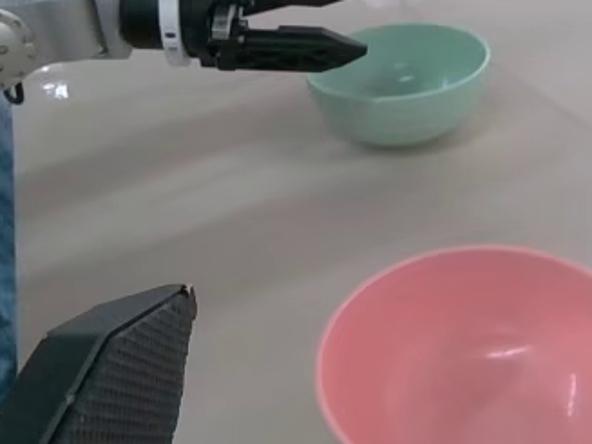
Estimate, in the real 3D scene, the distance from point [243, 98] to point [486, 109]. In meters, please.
approx 0.190 metres
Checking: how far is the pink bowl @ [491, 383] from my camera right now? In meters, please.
Looks like 0.308 metres.
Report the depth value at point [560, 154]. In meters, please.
0.444 metres from the camera.
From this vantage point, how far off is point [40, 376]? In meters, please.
Approximately 0.073 metres.
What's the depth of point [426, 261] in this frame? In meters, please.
Roughly 0.311 metres.
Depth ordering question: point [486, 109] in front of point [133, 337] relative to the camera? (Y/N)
N
